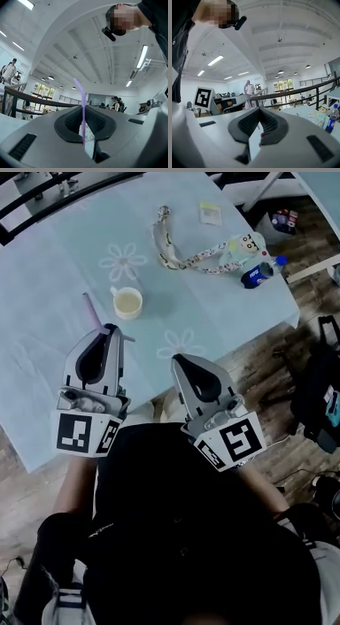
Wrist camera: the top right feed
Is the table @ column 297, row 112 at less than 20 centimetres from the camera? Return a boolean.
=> false
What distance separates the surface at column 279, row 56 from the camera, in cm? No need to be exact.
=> Roughly 395 centimetres.
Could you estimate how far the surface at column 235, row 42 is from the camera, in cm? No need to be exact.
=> Estimated at 82 centimetres.
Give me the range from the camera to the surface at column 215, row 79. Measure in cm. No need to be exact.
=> 496 centimetres from the camera.
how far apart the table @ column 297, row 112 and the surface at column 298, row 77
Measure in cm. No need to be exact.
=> Roughly 761 centimetres.
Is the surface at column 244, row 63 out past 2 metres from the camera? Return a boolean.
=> true
